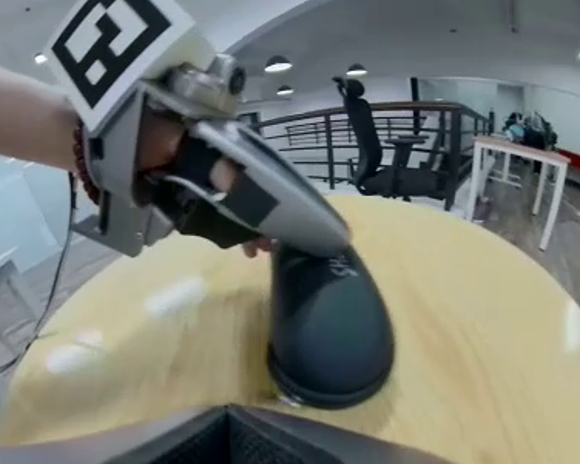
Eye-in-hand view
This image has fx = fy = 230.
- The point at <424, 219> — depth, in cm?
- Relative to the camera, the point at <424, 219> sits at a depth of 34 cm.
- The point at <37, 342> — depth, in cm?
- Relative to the camera, the point at <37, 342> sits at a depth of 14 cm.
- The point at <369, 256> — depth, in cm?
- Relative to the camera, the point at <369, 256> sits at a depth of 26 cm.
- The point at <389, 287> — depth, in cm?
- Relative to the camera, the point at <389, 287> sits at a depth of 21 cm.
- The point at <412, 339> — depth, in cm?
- Relative to the camera, the point at <412, 339> sits at a depth of 16 cm.
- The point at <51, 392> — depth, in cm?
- Relative to the camera, the point at <51, 392> sits at a depth of 10 cm.
